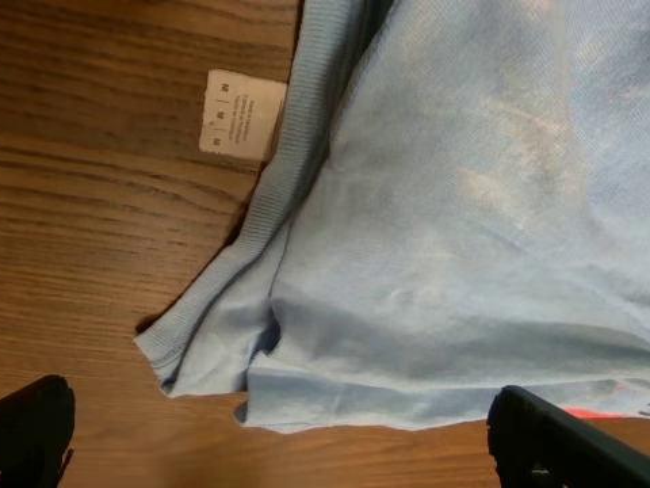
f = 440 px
Q: If this photo were cropped to just its right half, would most of the grey fabric garment at pixel <489, 258> survive the crop?
A: yes
Q: With the gripper at the image centre, which of its sides is less likely to bump the grey fabric garment at pixel <489, 258>, left or right?
A: left
